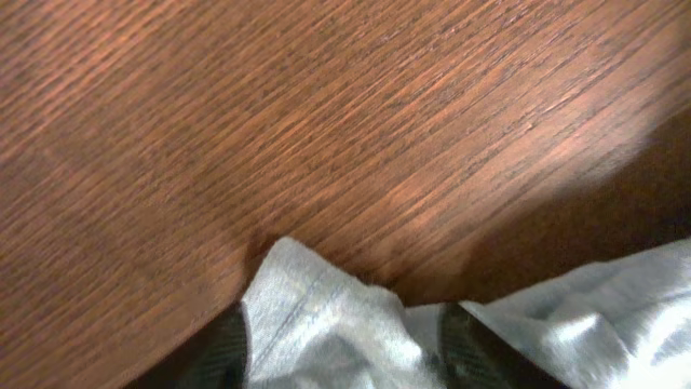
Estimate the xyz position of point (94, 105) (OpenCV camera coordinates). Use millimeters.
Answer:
(-72, -25, 98)

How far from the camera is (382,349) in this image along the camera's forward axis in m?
0.098

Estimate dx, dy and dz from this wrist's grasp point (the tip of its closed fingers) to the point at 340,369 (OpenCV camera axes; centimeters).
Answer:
(-0.1, 1.7, 0.7)

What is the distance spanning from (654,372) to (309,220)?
0.099 m

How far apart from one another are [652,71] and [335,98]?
92 millimetres

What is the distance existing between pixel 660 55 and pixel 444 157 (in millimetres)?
68

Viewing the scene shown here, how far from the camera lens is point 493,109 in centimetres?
10.1

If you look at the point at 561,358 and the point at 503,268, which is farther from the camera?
the point at 503,268

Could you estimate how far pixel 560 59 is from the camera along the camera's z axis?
0.100 m

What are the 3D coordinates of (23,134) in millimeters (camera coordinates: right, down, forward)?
(-93, -17, 99)

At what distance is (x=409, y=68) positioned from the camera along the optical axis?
99 millimetres

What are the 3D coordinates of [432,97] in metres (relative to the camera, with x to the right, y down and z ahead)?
(0.024, -0.028, 0.101)

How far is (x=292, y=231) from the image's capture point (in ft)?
0.348

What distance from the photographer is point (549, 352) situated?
0.289 feet

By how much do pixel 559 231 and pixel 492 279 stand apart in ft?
0.083

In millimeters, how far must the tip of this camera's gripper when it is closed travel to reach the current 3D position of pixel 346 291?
8

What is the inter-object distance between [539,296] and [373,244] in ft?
0.163

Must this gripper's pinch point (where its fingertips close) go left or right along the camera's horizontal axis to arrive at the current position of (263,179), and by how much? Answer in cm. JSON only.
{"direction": "left", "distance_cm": 2.3}

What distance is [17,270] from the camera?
0.348ft

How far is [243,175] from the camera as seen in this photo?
103mm

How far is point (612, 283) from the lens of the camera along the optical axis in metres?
0.094

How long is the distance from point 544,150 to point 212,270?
107 millimetres
